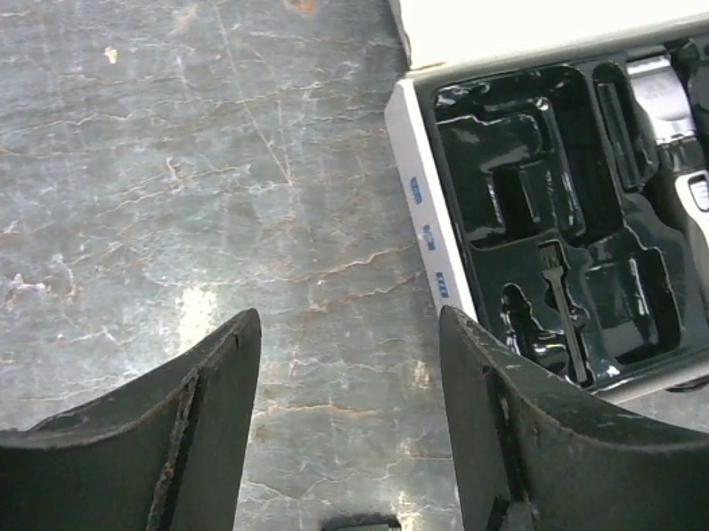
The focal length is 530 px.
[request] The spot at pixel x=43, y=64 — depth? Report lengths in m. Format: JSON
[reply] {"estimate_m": 0.32}
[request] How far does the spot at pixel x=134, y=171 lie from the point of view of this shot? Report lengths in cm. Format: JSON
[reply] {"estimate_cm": 32}
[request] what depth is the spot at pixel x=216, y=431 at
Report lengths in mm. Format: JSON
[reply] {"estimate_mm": 102}
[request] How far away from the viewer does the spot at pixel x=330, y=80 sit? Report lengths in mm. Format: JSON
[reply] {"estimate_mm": 344}
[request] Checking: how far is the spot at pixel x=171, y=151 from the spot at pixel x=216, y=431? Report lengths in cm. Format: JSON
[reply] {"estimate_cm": 26}
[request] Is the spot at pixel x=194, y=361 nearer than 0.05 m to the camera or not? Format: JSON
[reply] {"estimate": false}
